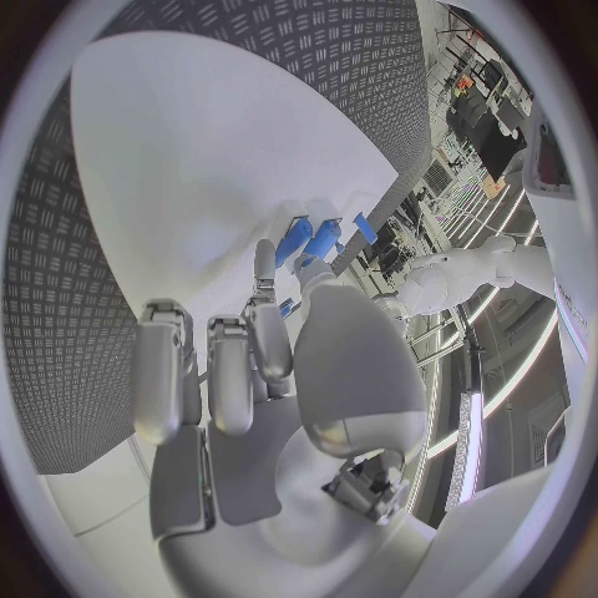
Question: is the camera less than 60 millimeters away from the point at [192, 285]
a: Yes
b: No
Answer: b

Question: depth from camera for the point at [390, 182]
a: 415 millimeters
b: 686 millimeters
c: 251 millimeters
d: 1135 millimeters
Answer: c

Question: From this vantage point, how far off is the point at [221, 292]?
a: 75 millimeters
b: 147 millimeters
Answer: b

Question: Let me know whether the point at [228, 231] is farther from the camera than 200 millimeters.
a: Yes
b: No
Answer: b

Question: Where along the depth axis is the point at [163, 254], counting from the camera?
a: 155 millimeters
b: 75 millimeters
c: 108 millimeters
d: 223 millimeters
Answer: b

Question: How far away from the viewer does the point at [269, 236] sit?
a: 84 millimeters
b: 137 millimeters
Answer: b

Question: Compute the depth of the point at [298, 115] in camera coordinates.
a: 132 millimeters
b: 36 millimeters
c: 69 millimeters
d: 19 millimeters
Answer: c

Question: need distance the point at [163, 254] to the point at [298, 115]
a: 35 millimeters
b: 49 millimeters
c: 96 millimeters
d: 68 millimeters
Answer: c

